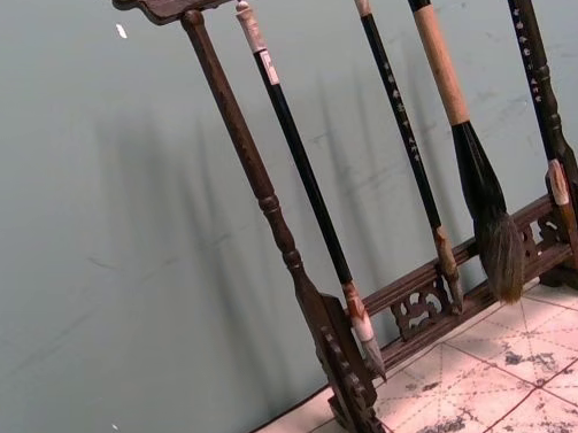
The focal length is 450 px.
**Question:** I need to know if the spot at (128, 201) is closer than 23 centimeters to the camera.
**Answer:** no

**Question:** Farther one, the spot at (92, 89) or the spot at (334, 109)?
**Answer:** the spot at (334, 109)

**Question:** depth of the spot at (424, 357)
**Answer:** 36 centimeters

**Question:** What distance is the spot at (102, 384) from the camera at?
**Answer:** 35 centimeters

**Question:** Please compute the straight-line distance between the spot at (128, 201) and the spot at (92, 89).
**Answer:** 9 centimeters

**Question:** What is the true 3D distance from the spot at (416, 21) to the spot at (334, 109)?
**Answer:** 12 centimeters

